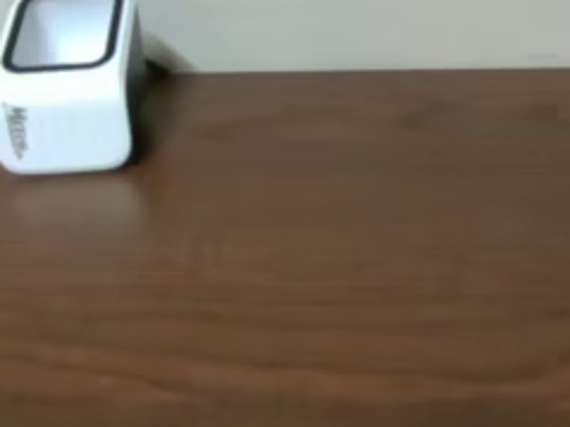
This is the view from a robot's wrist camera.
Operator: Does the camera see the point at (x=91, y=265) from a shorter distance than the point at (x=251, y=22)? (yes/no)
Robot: Yes
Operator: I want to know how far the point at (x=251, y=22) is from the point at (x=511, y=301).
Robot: Straight line: 33.0 centimeters.
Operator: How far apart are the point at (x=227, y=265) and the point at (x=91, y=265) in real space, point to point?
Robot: Estimated: 7.3 centimeters.
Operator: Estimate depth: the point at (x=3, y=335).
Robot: Looks like 37.6 centimeters.
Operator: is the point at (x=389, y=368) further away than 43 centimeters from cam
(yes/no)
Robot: No
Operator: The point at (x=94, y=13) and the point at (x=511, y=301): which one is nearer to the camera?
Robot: The point at (x=511, y=301) is the nearer one.
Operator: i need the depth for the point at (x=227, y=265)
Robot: Estimated at 40.8 centimeters.
